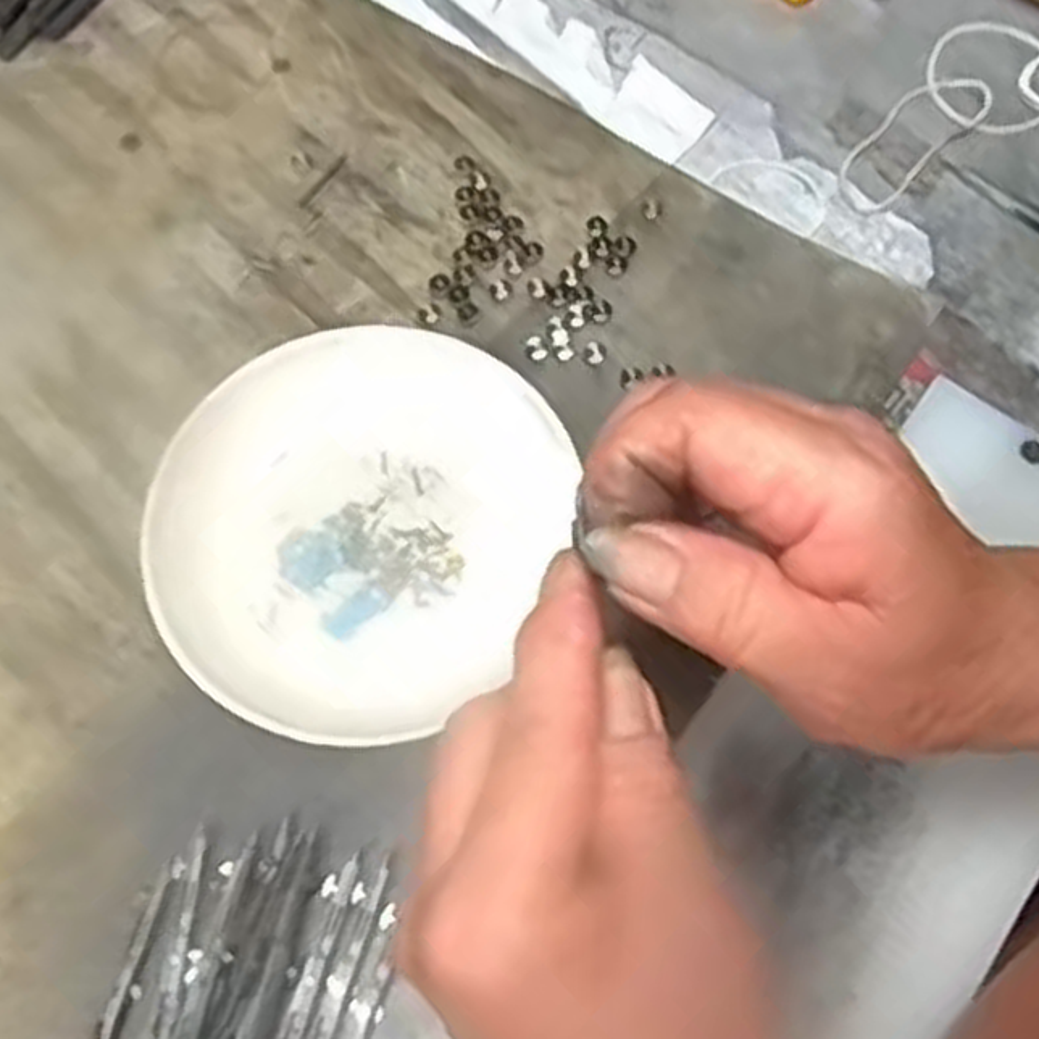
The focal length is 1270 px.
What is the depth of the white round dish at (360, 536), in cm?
35.5
